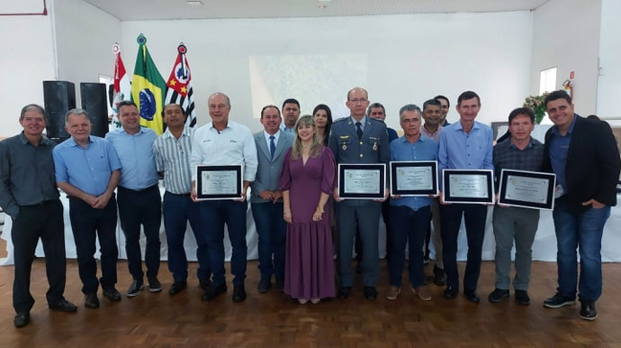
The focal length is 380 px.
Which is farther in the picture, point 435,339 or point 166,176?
point 166,176

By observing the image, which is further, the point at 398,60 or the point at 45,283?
the point at 398,60

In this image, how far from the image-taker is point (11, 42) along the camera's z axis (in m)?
6.09

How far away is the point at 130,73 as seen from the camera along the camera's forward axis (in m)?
8.51

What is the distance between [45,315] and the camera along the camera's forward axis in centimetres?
293

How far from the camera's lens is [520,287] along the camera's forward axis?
305cm

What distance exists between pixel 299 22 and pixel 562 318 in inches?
274

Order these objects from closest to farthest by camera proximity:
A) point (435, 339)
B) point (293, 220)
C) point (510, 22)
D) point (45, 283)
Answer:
point (435, 339)
point (293, 220)
point (45, 283)
point (510, 22)

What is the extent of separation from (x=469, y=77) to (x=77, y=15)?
7.51 metres

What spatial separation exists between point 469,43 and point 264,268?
6.76m

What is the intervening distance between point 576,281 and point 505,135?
132 cm

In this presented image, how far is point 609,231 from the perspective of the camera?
397 cm

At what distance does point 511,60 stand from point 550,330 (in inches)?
265

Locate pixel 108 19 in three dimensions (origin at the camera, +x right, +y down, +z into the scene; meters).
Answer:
(-4.04, -3.09, 7.60)

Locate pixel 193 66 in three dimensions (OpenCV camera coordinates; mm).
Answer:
(-2495, -2285, 8070)

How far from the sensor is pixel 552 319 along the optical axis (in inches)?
109

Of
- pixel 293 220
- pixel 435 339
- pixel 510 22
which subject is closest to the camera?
pixel 435 339

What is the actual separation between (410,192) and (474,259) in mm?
782

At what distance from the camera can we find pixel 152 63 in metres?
5.14

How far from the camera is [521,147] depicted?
2865 mm

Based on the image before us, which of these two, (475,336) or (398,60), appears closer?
(475,336)

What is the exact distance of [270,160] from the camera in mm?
3172

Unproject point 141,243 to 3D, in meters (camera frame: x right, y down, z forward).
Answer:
(-1.88, 0.78, 4.23)
